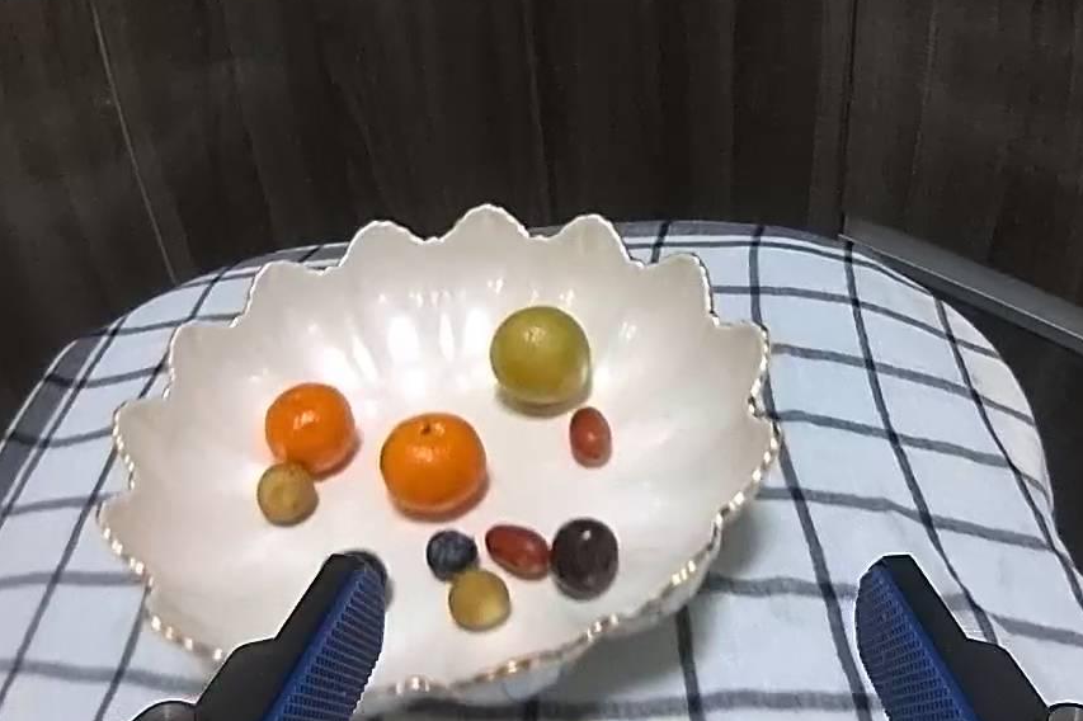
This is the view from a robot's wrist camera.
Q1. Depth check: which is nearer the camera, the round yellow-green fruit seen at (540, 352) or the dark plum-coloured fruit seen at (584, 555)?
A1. The dark plum-coloured fruit.

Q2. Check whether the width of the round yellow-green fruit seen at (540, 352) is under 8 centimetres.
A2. Yes.

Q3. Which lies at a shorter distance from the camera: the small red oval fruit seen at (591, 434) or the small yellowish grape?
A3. The small yellowish grape.

